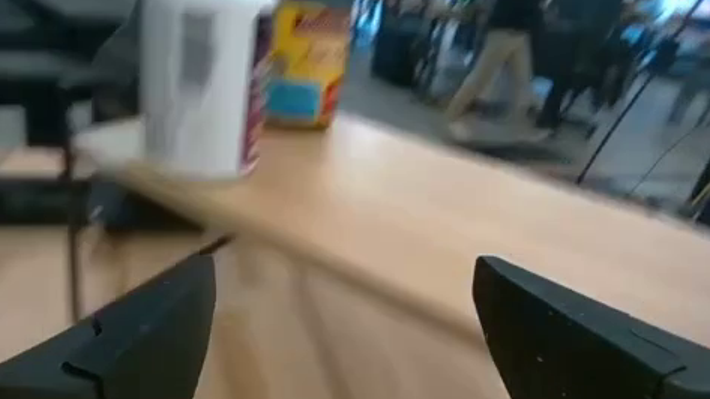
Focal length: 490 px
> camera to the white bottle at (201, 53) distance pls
207 mm
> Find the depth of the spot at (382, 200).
272 mm
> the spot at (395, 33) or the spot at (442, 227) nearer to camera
the spot at (442, 227)
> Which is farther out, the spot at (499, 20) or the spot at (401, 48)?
the spot at (401, 48)
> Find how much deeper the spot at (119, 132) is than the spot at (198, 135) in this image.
57 mm
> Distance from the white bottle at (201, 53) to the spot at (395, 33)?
4951 mm
